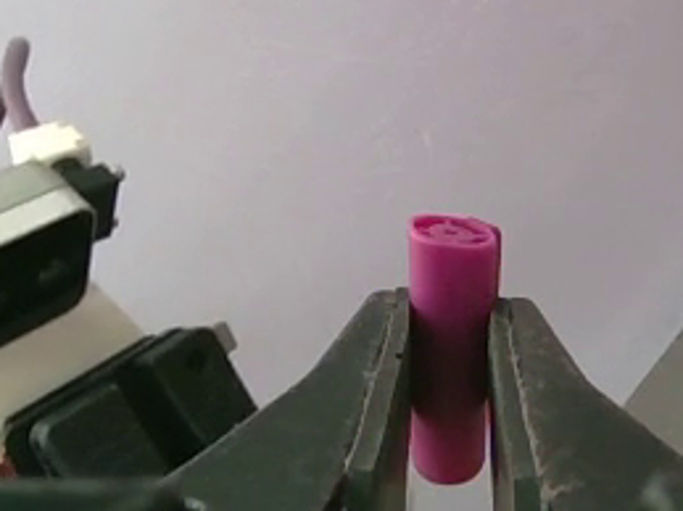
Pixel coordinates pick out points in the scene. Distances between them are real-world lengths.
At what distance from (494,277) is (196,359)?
0.169 m

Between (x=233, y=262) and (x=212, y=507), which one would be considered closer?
(x=212, y=507)

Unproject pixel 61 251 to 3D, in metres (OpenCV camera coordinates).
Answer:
(-0.070, -0.001, 0.271)

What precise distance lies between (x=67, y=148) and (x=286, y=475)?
221 millimetres

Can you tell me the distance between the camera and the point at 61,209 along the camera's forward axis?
26.4 cm

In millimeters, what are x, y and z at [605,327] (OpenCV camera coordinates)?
(228, 63, 879)

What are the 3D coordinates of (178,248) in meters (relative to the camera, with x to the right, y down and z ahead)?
(-0.124, -0.006, 0.825)

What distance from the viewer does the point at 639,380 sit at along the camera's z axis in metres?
0.889

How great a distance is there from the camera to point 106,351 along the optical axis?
0.966 feet

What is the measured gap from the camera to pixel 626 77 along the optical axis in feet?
2.854

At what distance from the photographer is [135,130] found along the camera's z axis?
2.669 feet

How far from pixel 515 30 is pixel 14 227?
662mm

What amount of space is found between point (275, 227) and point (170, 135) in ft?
0.355

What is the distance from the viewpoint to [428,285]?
0.134m

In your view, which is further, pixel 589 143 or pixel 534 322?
pixel 589 143

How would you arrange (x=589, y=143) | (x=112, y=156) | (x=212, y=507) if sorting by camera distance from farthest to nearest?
(x=589, y=143), (x=112, y=156), (x=212, y=507)

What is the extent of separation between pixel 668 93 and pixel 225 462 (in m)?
0.857

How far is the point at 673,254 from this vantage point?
88.6cm

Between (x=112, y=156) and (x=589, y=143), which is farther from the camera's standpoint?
(x=589, y=143)

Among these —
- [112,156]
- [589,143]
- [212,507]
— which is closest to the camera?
[212,507]

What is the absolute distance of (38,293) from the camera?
276mm

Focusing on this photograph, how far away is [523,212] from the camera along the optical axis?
86.4 cm

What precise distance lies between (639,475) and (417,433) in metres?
0.067
